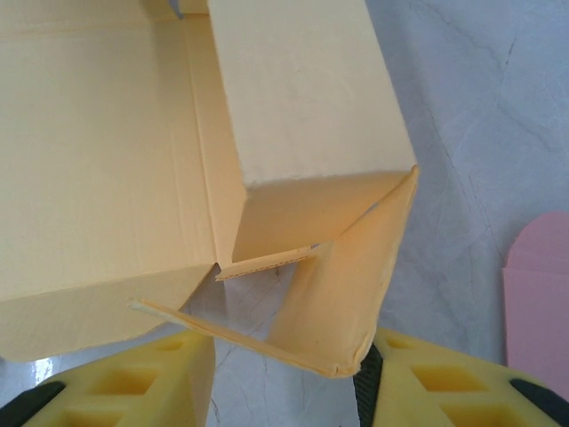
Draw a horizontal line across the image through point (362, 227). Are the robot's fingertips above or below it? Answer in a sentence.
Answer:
In the image, the robot's fingertips are below point (362, 227).
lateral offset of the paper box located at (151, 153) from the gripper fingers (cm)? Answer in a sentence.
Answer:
Lining my fingers up with the paper box located at (151, 153) takes a sideways move of 6.7 cm to the left.
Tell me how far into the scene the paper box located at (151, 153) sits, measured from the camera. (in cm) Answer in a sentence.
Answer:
The picture puts the paper box located at (151, 153) at a depth of 17.5 cm.
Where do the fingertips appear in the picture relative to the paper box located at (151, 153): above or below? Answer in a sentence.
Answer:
The fingertips appear below the paper box located at (151, 153) in the picture.
